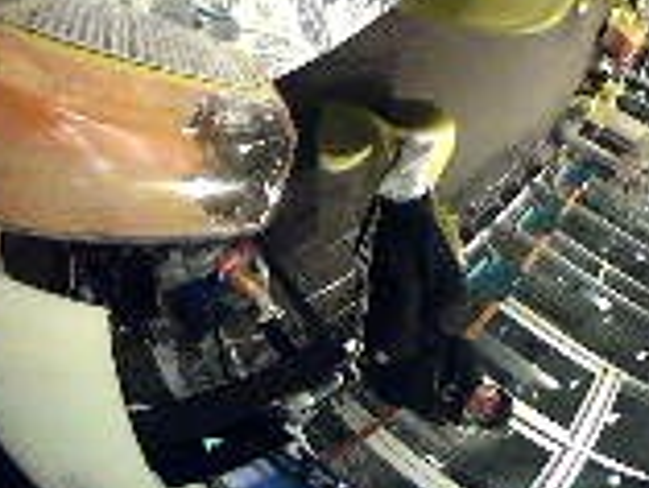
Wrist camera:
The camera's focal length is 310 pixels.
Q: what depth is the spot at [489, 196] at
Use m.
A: 3.29 m
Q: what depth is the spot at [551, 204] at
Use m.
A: 3.09 m
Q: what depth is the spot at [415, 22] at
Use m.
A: 1.19 m
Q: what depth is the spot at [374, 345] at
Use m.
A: 1.48 m
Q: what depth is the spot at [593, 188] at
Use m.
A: 3.46 m
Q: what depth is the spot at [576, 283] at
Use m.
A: 3.46 m
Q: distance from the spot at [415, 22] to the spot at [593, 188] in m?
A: 4.12 m
